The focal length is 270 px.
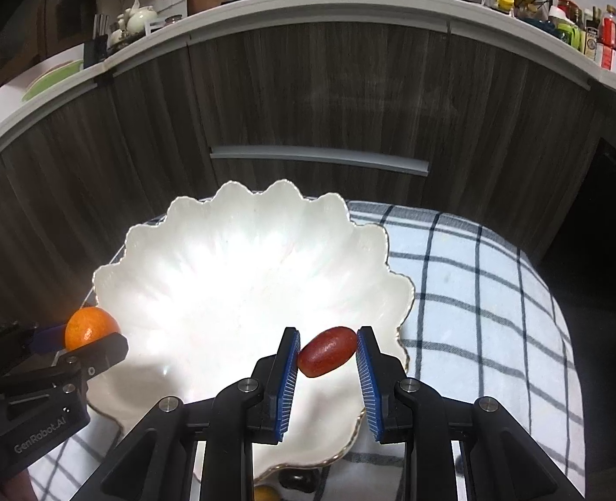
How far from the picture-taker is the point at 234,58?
0.49 metres

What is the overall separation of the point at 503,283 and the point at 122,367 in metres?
0.39

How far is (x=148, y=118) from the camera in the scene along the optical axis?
658 millimetres

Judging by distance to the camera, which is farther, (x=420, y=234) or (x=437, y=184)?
(x=437, y=184)

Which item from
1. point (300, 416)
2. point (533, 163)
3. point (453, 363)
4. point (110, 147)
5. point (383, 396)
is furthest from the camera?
point (110, 147)

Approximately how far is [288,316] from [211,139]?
623mm

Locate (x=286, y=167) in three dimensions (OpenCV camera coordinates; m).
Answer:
(-0.058, -0.214, 0.671)

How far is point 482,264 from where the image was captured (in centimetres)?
26.4

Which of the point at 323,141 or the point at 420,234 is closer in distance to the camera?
the point at 420,234

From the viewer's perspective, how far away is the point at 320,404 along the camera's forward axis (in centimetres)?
17.3

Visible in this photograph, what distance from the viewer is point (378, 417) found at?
61mm

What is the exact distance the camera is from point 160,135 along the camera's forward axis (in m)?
0.70

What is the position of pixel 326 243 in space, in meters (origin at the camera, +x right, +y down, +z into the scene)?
(0.019, -0.007, 0.268)

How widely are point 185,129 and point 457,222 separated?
0.72m

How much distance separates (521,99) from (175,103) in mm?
850

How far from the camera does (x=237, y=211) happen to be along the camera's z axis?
0.30 metres

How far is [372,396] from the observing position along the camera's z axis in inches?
2.82

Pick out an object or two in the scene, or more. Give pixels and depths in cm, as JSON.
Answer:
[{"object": "small red oval fruit", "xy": [326, 351], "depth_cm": 10.8}, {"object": "dark berry", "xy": [298, 480], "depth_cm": 12.9}, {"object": "checked cloth", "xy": [476, 276], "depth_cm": 25.5}]
